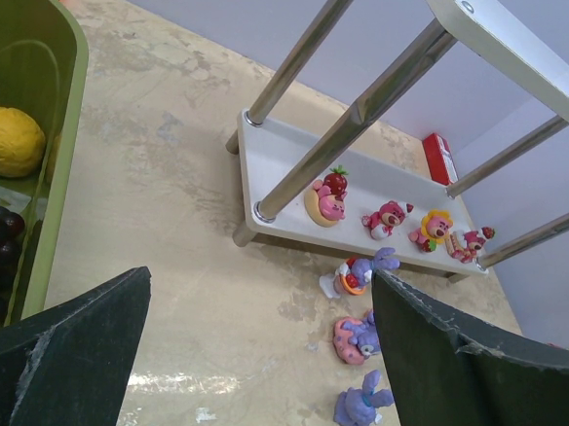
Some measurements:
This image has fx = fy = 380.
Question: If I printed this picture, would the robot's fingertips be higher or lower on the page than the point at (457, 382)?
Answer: higher

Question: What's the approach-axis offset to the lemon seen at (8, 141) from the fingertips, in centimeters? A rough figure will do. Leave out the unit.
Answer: 18

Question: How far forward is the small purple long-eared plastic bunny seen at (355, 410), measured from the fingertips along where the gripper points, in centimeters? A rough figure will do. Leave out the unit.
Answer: 3

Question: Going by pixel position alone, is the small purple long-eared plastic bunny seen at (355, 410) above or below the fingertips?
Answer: below

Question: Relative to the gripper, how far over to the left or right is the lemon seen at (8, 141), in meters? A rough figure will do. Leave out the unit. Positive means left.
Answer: 0.22

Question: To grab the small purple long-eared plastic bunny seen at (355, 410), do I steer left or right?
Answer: right

